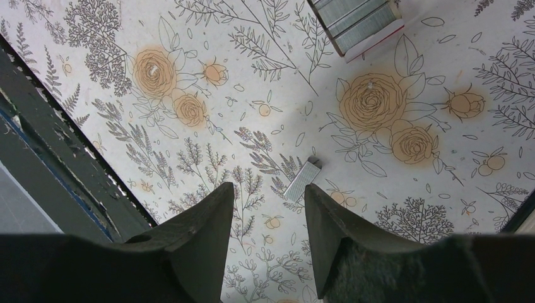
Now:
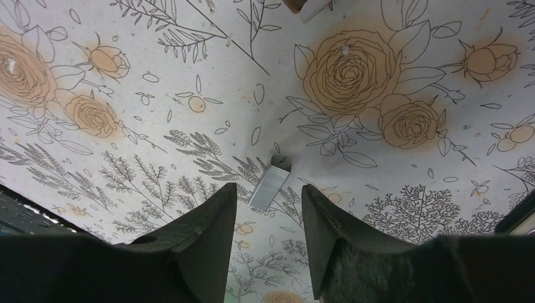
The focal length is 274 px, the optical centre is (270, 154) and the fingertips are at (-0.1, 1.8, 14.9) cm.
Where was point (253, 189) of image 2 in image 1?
[288, 185]
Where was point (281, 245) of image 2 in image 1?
[300, 244]
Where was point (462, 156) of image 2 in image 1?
[452, 175]
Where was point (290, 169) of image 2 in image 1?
[320, 170]
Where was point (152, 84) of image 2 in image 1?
[239, 92]
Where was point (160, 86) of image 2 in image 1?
[243, 94]
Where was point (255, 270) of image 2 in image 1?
[272, 270]
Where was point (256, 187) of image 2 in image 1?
[291, 183]
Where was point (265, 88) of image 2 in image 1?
[313, 104]
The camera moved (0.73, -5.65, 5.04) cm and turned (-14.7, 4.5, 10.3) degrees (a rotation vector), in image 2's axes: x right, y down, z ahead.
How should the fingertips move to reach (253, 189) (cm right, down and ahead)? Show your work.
Match in image 1: (288, 185)
Lens distortion: small
Corrected for the turn = (288, 185) rotated by (14.7, -4.5, -10.3) degrees = (265, 113)
Shift in y = 113 - 189 = -76 px
Pixels from centre = 113 - 154 = -41 px
Depth = (focal length * move down - pixels from centre * move ahead) / shift = (274 * (-5.65) - (-41) * 5.04) / (-76) = (-1548.1 - (-206.64)) / (-76) = -1341.46 / (-76) = 17.7 cm
Right of the camera = (x - centre x) * depth / focal length = (253 - 270) * 17.7 / 274 = -1.1 cm
Down from the camera = (y - centre y) * depth / focal length = (189 - 154) * 17.7 / 274 = 2.3 cm
From the fingertips = (right, down, depth) - fingertips = (-1.1, 2.3, 17.7) - (-0.1, 1.8, 14.9) = (-1.0, 0.5, 2.8) cm
Would the fingertips close on that exact spot? no
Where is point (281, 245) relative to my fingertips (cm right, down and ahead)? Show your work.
Match in image 1: (300, 244)
Lens distortion: small
Corrected for the turn = (300, 244) rotated by (14.7, -4.5, -10.3) degrees = (286, 166)
Shift in y = 166 - 245 = -79 px
Pixels from centre = 166 - 154 = 12 px
Depth = (focal length * move down - pixels from centre * move ahead) / shift = (274 * (-5.65) - 12 * 5.04) / (-79) = (-1548.1 - 60.48) / (-79) = -1608.58 / (-79) = 20.4 cm
Right of the camera = (x - centre x) * depth / focal length = (281 - 270) * 20.4 / 274 = 0.8 cm
Down from the camera = (y - centre y) * depth / focal length = (245 - 154) * 20.4 / 274 = 6.8 cm
From the fingertips = (right, down, depth) - fingertips = (0.8, 6.8, 20.4) - (-0.1, 1.8, 14.9) = (0.9, 5.0, 5.5) cm
Would the fingertips close on that exact spot? no
